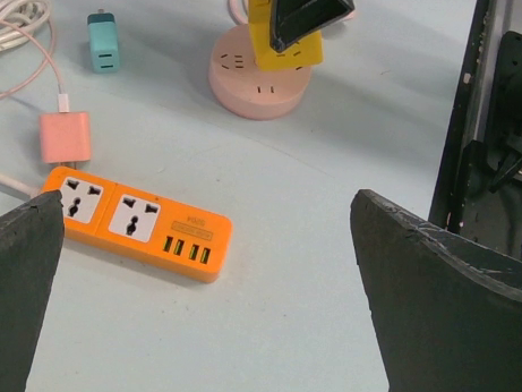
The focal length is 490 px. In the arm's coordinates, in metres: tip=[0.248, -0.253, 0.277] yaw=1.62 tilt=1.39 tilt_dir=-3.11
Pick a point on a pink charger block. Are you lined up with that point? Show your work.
Pink charger block: at (66, 128)
Where the gripper would land if lowered straight down: (182, 333)
Offset right in the picture ≈ -0.104 m
Offset up in the picture ≈ 0.159 m
Picture right, in the arm's axes = (cos(yaw), sin(yaw)) = (cos(1.62), sin(1.62)) = (-0.049, 0.999)
Picture up, in the arm's axes = (-sin(yaw), cos(yaw)) = (-0.999, -0.049)
Move = offset right × picture right + offset up × picture up = -0.104 × (-0.049, 0.999) + 0.159 × (-0.999, -0.049) = (-0.154, -0.112) m
New position = tip + move = (0.248, -0.253) + (-0.154, -0.112) = (0.094, -0.365) m
Distance to move = √((-0.154)² + (-0.112)²) = 0.190 m
Lined up (within 0.02 m)? 0.190 ≥ 0.02, so no
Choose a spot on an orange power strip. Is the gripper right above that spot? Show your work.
Orange power strip: at (139, 224)
Where the gripper would land if lowered straight down: (182, 333)
Offset right in the picture ≈ -0.037 m
Offset up in the picture ≈ 0.078 m
Picture right, in the arm's axes = (cos(yaw), sin(yaw)) = (cos(1.62), sin(1.62)) = (-0.049, 0.999)
Picture up, in the arm's axes = (-sin(yaw), cos(yaw)) = (-0.999, -0.049)
Move = offset right × picture right + offset up × picture up = -0.037 × (-0.049, 0.999) + 0.078 × (-0.999, -0.049) = (-0.076, -0.041) m
New position = tip + move = (0.248, -0.253) + (-0.076, -0.041) = (0.172, -0.294) m
Distance to move = √((-0.076)² + (-0.041)²) = 0.086 m
Lined up (within 0.02 m)? 0.086 ≥ 0.02, so no
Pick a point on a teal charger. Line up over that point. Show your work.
Teal charger: at (103, 32)
Where the gripper would land if lowered straight down: (182, 333)
Offset right in the picture ≈ -0.083 m
Offset up in the picture ≈ 0.265 m
Picture right, in the arm's axes = (cos(yaw), sin(yaw)) = (cos(1.62), sin(1.62)) = (-0.049, 0.999)
Picture up, in the arm's axes = (-sin(yaw), cos(yaw)) = (-0.999, -0.049)
Move = offset right × picture right + offset up × picture up = -0.083 × (-0.049, 0.999) + 0.265 × (-0.999, -0.049) = (-0.261, -0.096) m
New position = tip + move = (0.248, -0.253) + (-0.261, -0.096) = (-0.013, -0.349) m
Distance to move = √((-0.261)² + (-0.096)²) = 0.278 m
Lined up before the move (within 0.02 m)? 0.278 ≥ 0.02, so no
